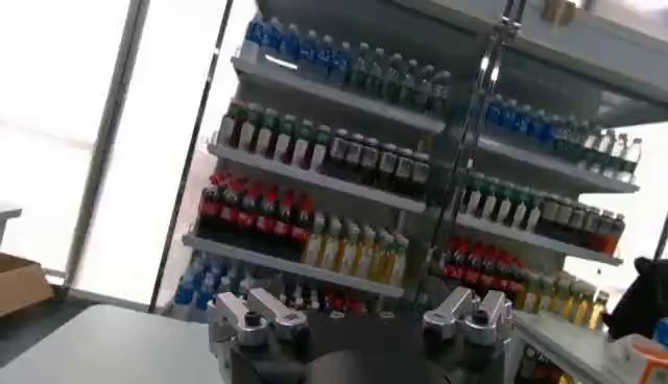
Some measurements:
- Could you estimate how far the bottle shelves near (419,157) is from the camera?
- Around 4.8 feet.
- camera to the spot at pixel (199,295) distance pls
- Around 4.2 feet.
- The spot at pixel (399,90) and the spot at pixel (114,20): how much farther off is the second one?
- Around 1.2 feet.
- Is it the case that the spot at pixel (359,278) lies farther from the camera than the spot at pixel (143,73)? True or false?
- False.
- From this vantage point, how far off is the spot at pixel (389,225)?
- Around 5.8 feet.
